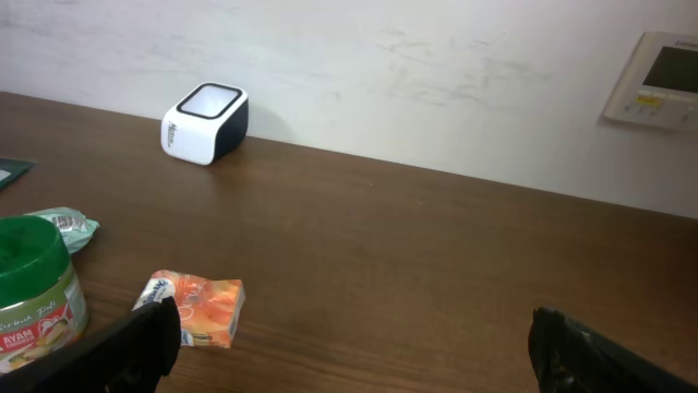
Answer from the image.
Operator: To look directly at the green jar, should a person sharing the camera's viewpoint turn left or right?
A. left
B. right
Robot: A.
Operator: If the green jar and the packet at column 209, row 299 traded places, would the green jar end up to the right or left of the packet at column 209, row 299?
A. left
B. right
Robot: B.
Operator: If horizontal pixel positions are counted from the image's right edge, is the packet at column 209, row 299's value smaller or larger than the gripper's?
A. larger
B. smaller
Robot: A.
